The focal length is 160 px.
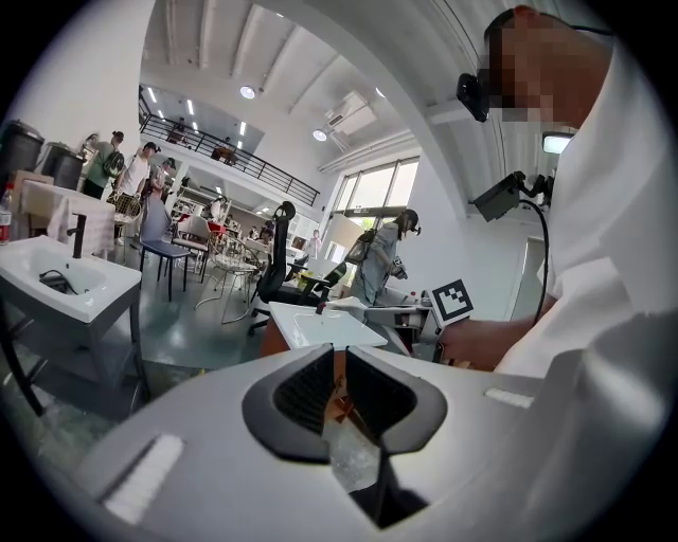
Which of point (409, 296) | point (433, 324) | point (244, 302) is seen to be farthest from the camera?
point (409, 296)

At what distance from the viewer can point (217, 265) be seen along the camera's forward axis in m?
1.225

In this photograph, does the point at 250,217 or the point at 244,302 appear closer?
the point at 244,302

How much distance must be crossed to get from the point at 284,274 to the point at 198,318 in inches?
33.84

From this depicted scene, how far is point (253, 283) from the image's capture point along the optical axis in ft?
8.737

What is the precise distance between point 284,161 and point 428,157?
19.610ft

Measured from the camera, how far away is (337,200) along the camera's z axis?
20.379ft

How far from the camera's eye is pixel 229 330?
44.42 inches

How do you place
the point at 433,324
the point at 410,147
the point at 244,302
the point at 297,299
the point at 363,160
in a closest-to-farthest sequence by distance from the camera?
the point at 433,324
the point at 297,299
the point at 244,302
the point at 410,147
the point at 363,160

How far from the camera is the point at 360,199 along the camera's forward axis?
5.239m

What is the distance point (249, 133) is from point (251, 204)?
310.4 cm

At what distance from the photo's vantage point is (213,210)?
3.637 metres

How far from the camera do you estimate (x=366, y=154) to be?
472.5 centimetres

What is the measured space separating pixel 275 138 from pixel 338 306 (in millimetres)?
7486

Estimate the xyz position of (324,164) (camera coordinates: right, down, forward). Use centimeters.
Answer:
(-59.7, -458.1, 626.3)

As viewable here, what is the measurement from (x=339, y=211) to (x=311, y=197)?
1.762 metres

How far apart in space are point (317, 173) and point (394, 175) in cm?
375.8

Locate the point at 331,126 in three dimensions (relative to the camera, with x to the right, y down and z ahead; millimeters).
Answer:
(-217, -4277, 3845)

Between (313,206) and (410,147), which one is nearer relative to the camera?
(410,147)

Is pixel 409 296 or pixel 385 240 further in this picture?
pixel 409 296

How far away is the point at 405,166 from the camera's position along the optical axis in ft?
13.442

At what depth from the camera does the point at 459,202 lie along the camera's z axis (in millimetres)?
2107

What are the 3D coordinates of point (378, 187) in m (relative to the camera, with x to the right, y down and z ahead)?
(1.294, -2.601, 4.716)
